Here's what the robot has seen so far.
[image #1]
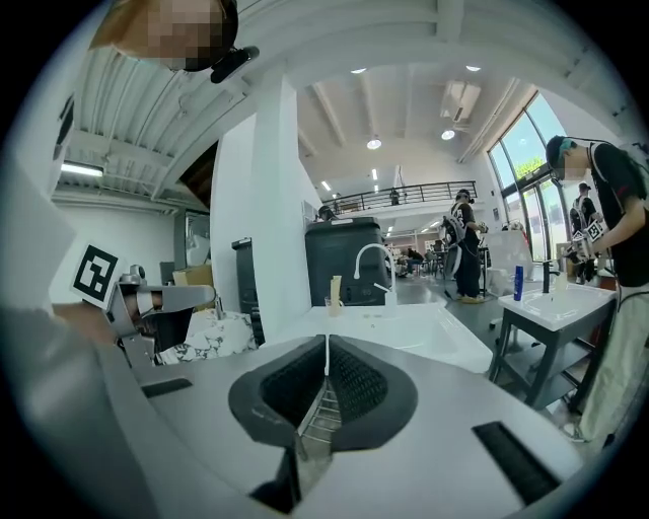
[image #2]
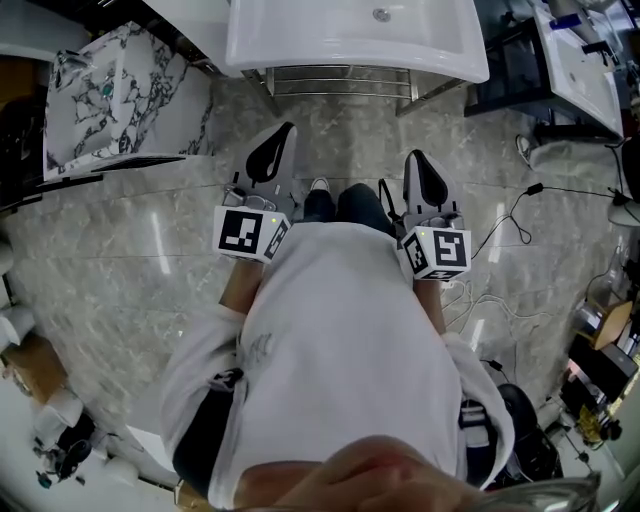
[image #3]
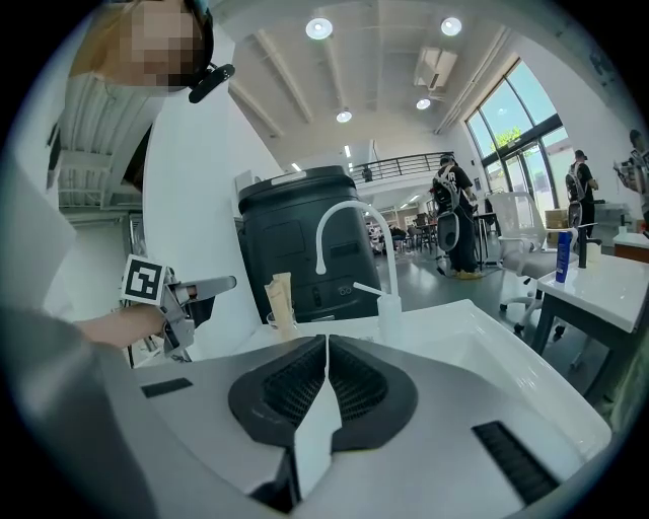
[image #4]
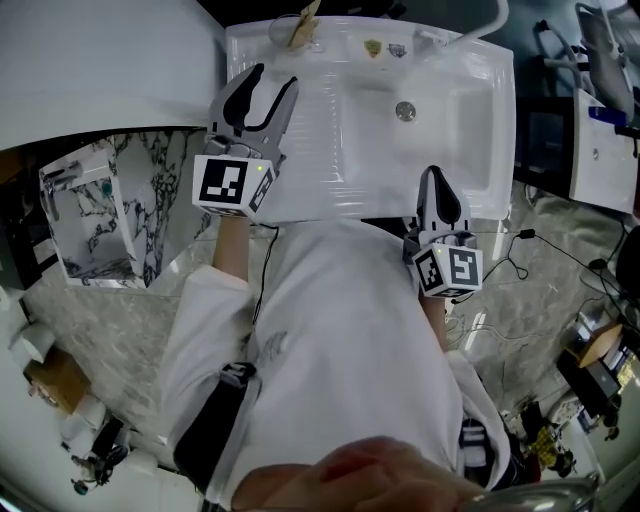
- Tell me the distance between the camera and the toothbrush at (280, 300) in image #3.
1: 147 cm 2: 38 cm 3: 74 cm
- 2
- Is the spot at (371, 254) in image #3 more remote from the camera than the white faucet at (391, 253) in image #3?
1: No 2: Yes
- 2
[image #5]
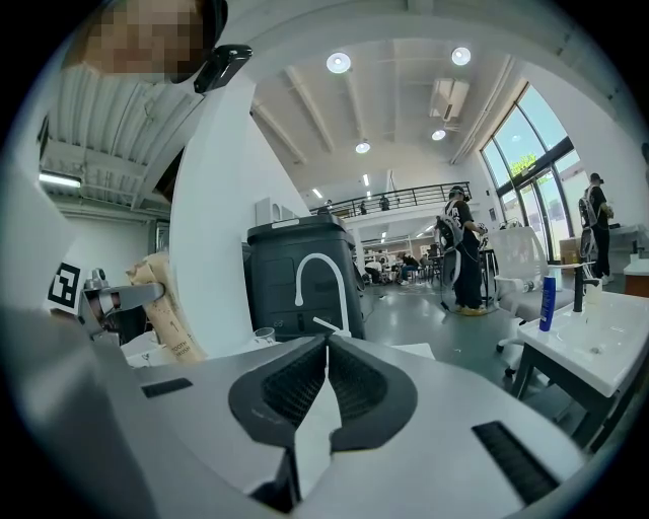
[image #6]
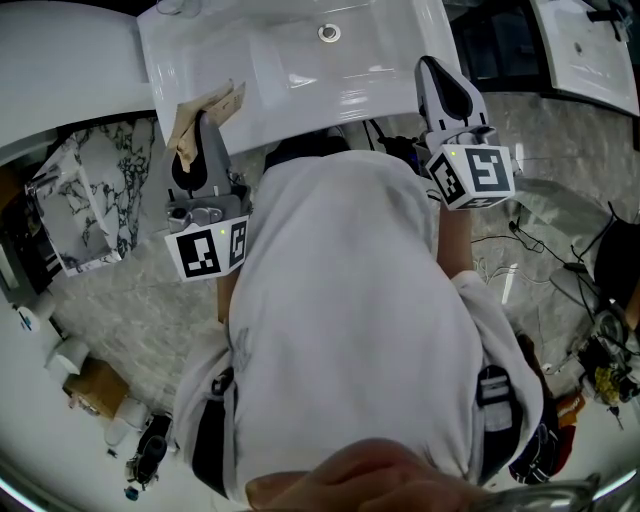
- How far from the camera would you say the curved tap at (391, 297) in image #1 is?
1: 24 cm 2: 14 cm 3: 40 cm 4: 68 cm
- 4
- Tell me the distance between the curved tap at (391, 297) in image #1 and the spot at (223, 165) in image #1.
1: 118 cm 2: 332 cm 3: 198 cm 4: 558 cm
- 3
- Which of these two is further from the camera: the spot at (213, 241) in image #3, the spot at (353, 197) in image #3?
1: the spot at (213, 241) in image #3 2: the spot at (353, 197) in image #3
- 2
